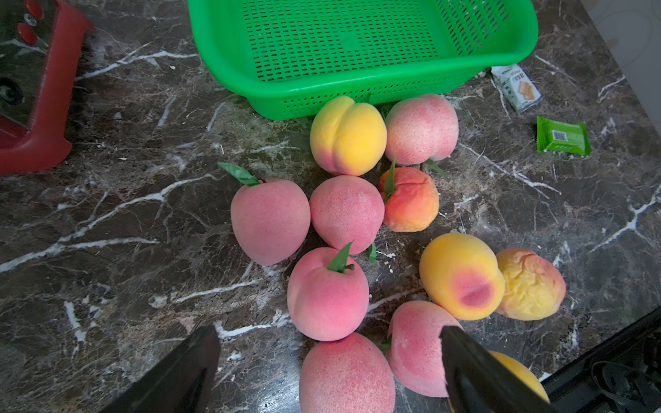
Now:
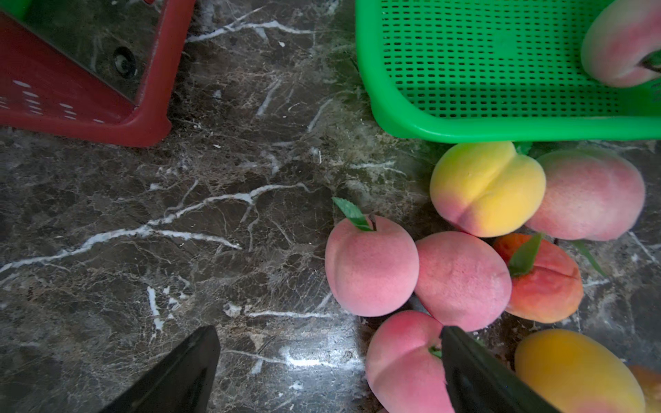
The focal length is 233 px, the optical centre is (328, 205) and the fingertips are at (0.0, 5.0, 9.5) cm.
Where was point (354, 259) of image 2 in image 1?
[243, 205]
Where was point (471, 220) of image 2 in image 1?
[340, 163]
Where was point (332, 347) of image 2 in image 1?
[262, 309]
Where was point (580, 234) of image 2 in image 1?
[425, 154]
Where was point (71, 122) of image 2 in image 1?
out of view
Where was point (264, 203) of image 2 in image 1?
[176, 198]
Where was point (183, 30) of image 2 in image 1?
[72, 64]
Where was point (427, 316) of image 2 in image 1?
[326, 247]
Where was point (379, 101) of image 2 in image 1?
[231, 85]
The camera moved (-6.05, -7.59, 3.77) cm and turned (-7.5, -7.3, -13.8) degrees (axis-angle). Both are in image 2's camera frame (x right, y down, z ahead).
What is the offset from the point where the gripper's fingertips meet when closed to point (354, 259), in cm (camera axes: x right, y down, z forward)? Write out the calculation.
Match in image 1: (243, 205)
Lens distortion: small
Corrected for the turn = (243, 205) rotated by (7.5, 7.3, 13.8) degrees = (280, 159)
Shift in y = 159 - 259 = -100 px
Pixels from centre = 159 - 205 = -46 px
Depth = (focal length * move down - pixels from centre * move ahead) / shift = (233 * (-7.59) - (-46) * 3.77) / (-100) = (-1768.47 - (-173.42)) / (-100) = -1595.05 / (-100) = 16.0 cm
Right of the camera ≈ 1.8 cm
Down from the camera ≈ 3.5 cm
Offset = (right, down, depth) - fingertips = (1.8, 3.5, 16.0) - (0.0, 5.0, 9.5) = (1.8, -1.5, 6.5) cm
If I closed now, would that point be between the fingertips? no
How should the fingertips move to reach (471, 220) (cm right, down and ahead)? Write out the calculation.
Match in image 1: (340, 163)
Lens distortion: small
Corrected for the turn = (340, 163) rotated by (7.5, 7.3, 13.8) degrees = (385, 138)
Shift in x = 385 - 471 = -86 px
Pixels from centre = 385 - 328 = 57 px
Depth = (focal length * move right - pixels from centre * move ahead) / shift = (233 * (-6.05) - 57 * 3.77) / (-86) = (-1409.65 - 214.89) / (-86) = -1624.54 / (-86) = 18.9 cm
Right of the camera = (x - centre x) * depth / focal length = (471 - 328) * 18.9 / 233 = 11.6 cm
Down from the camera = (y - centre y) * depth / focal length = (220 - 205) * 18.9 / 233 = 1.2 cm
Offset = (right, down, depth) - fingertips = (11.6, 1.2, 18.9) - (0.0, 5.0, 9.5) = (11.6, -3.8, 9.4) cm
If I closed now, would that point be between the fingertips? no
